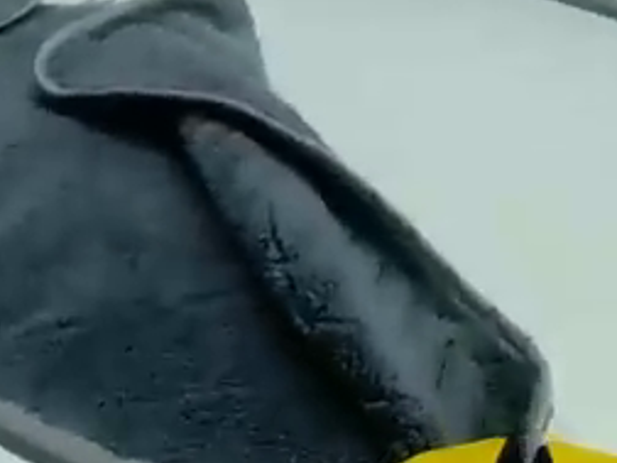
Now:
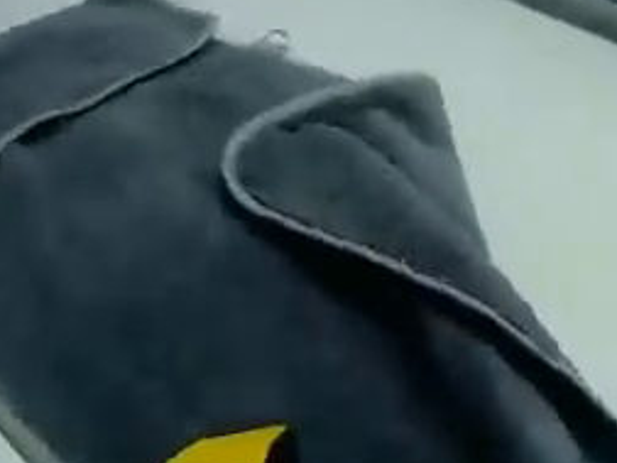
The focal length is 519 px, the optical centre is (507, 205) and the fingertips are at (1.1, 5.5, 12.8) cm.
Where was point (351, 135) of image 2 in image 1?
[149, 25]
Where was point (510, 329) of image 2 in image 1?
[266, 116]
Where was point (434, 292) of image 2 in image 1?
[198, 104]
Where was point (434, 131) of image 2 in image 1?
[233, 19]
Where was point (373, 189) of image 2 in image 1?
[167, 60]
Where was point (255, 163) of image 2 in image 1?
[63, 61]
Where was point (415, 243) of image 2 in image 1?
[194, 78]
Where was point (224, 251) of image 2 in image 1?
[44, 137]
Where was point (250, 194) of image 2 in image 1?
[57, 83]
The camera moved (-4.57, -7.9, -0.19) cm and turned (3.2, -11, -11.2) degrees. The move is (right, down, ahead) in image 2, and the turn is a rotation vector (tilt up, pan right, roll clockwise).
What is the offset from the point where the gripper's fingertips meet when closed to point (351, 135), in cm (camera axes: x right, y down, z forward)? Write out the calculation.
Match in image 1: (149, 25)
Lens distortion: too large to triangulate
Depth: about 28.6 cm
Right of the camera: about -8.9 cm
Down from the camera: about -4.0 cm
From the fingertips = (right, down, depth) - fingertips = (-8.9, -4.0, 28.6) - (1.1, 5.5, 12.8) = (-10.0, -9.5, 15.8) cm
Would closing now pinch that exact spot? no
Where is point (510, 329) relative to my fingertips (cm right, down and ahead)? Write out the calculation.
Match in image 1: (266, 116)
Lens distortion: large, but it has little effect on this depth
With the camera's turn undone = (266, 116) rotated by (-3.2, 11, 11.2) degrees = (397, 118)
Parallax in y = 118 - 329 = -211 px
Pixels from centre = 118 - 205 = -87 px
Depth = (focal length * move down - pixels from centre * move ahead) / parallax = (519 * (-7.9) - (-87) * (-0.19)) / (-211) = (-4100.1 - 16.53) / (-211) = -4116.63 / (-211) = 19.5 cm
Right of the camera = (x - centre x) * depth / focal length = (510 - 507) * 19.5 / 519 = 0.1 cm
Down from the camera = (y - centre y) * depth / focal length = (329 - 205) * 19.5 / 519 = 4.7 cm
From the fingertips = (right, down, depth) - fingertips = (0.1, 4.7, 19.5) - (1.1, 5.5, 12.8) = (-1.0, -0.8, 6.7) cm
Would closing now pinch that exact spot? no
